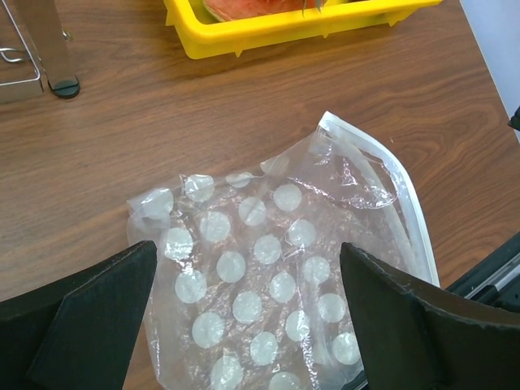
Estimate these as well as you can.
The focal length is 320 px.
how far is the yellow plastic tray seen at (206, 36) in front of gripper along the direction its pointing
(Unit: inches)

7.9 in

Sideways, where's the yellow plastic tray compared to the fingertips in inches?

1.6 in to the left

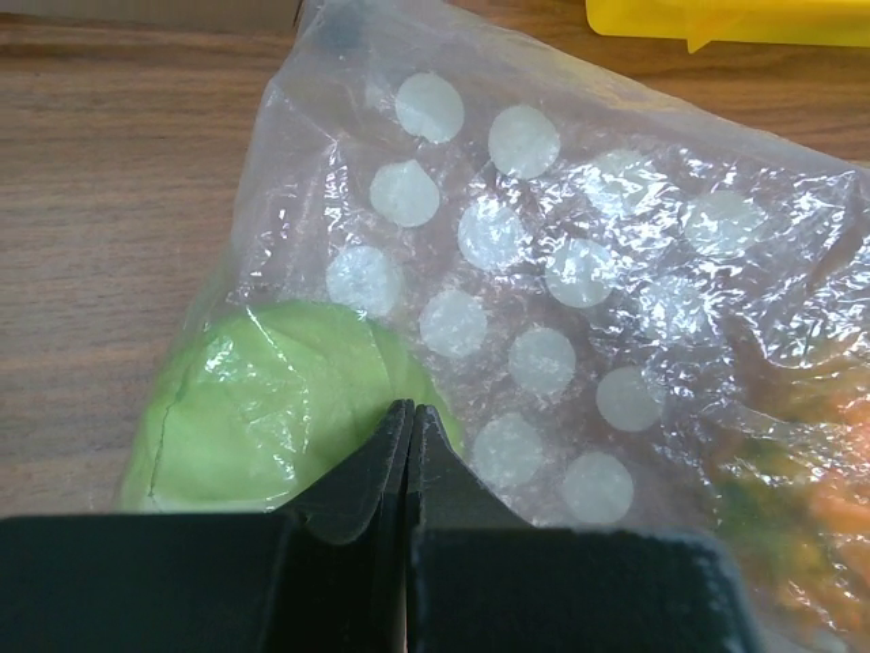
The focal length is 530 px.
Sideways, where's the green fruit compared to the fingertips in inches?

1.3 in to the left

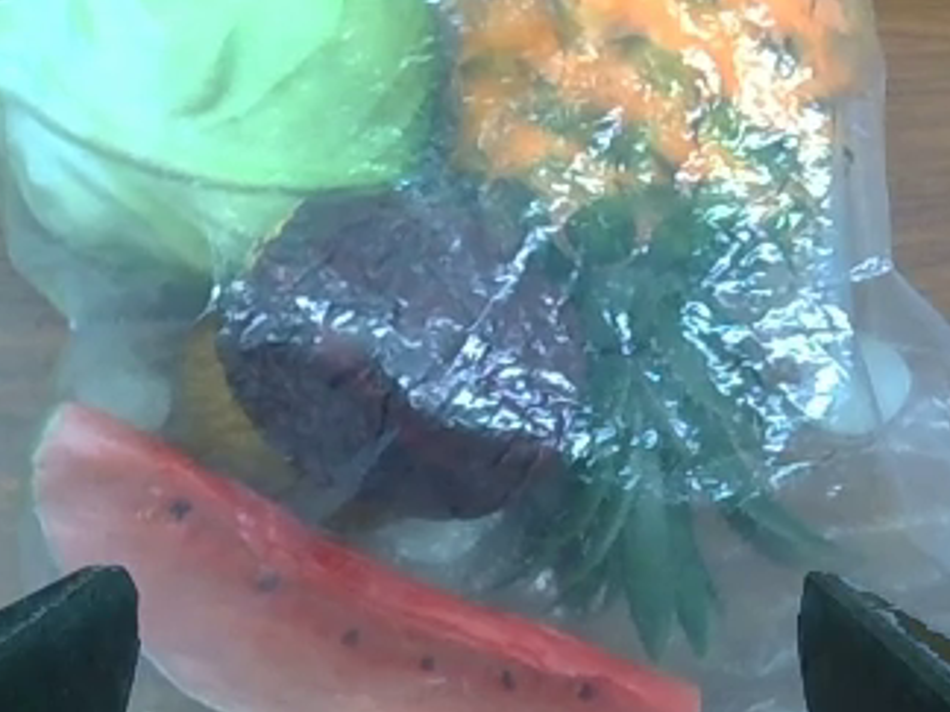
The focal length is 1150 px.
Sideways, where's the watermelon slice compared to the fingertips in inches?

1.4 in to the left

